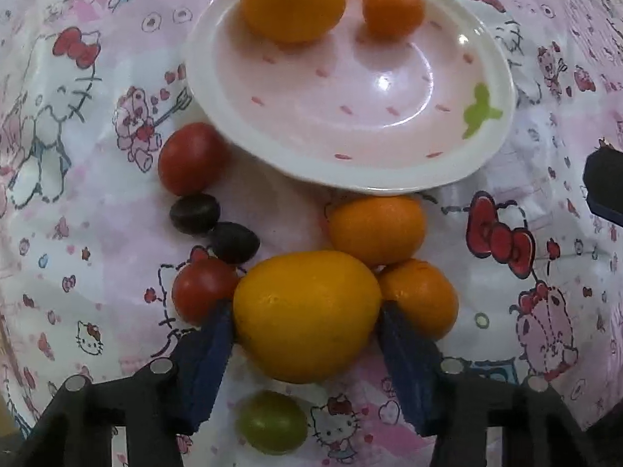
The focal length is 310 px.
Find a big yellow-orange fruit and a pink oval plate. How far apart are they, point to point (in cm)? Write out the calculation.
Big yellow-orange fruit: pixel (304, 309), depth ≈ 10.0 cm
Pink oval plate: pixel (346, 110), depth ≈ 16.6 cm
Difference in the image plane ≈ 9.7 cm
Depth difference = 16.6 − 10.0 = 6.6 cm
Straight-line distance = √(difference in the image plane² + depth difference²) = √(9.7² + 6.6²) = 11.7 cm
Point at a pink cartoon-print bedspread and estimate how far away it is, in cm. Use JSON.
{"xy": [76, 92], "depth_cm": 14.0}
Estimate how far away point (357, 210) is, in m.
0.127
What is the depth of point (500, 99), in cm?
14.7
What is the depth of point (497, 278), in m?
0.149
